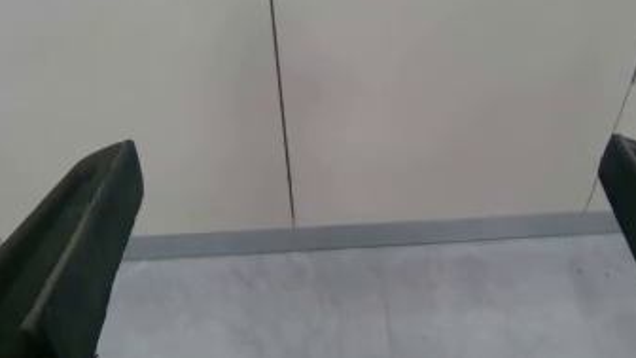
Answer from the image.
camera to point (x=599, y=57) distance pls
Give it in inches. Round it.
It's about 27 in away.

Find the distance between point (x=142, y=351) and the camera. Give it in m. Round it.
Its depth is about 0.83 m.

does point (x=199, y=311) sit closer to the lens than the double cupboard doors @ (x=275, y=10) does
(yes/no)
no

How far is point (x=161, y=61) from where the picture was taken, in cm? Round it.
Depth: 65 cm.

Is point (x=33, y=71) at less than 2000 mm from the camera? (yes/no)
yes

